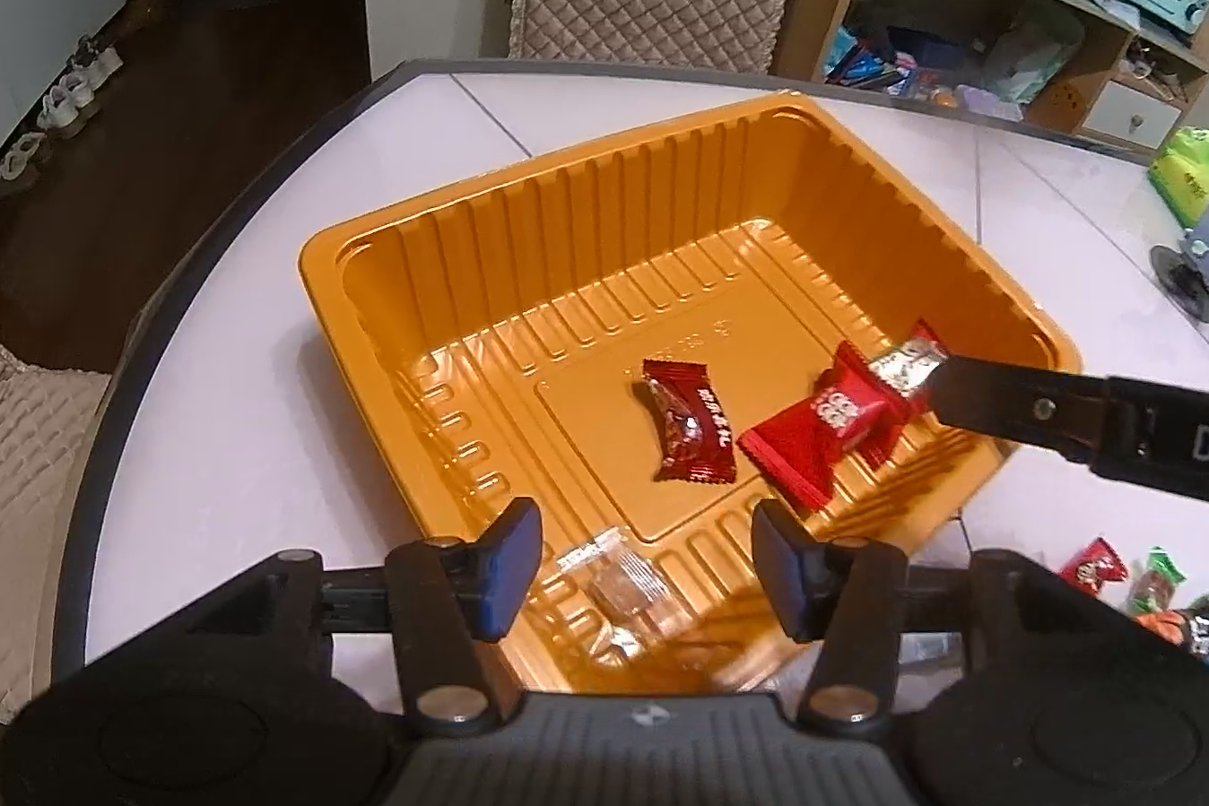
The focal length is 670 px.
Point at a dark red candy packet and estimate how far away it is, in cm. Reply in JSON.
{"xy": [699, 452], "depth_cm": 26.7}
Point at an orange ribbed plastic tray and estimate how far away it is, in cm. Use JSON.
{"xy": [489, 314], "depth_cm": 29.6}
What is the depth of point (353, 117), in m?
0.382
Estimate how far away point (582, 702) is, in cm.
6.1
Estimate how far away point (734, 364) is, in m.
0.312
